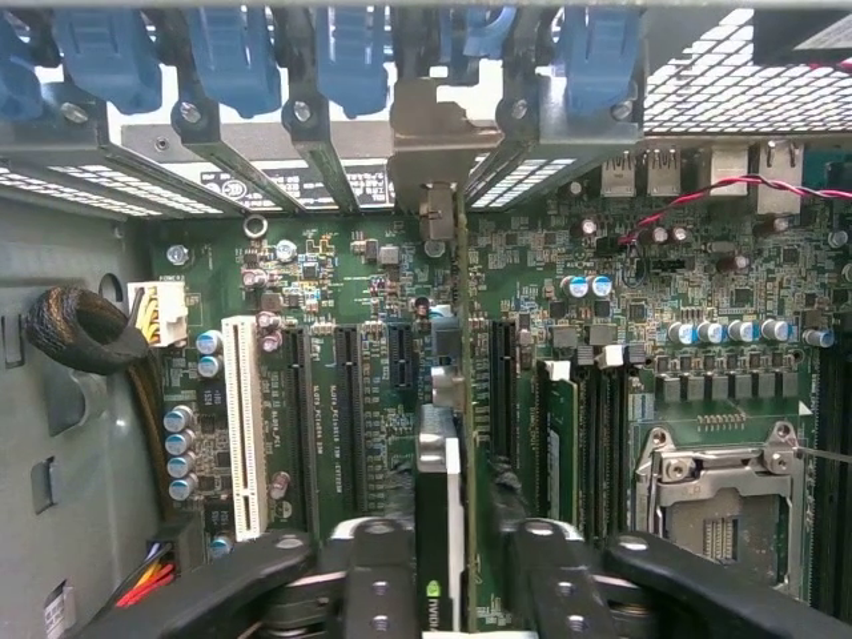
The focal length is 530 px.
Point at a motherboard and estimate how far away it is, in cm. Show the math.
Pixel: (637, 378)
Edge pixels: (165, 438), (816, 386)
Apparent size = √((816 − 165)² + (438 − 386)²) = 653 px
Real size ≈ 26.9 cm
Distance = focal length × real size ÷ apparent size = 530 × 26.9 ÷ 653 = 21.8 cm
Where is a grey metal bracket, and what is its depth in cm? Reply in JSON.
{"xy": [306, 120], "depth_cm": 9.7}
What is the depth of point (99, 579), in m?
0.17
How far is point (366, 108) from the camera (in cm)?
9.3
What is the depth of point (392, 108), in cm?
9.9
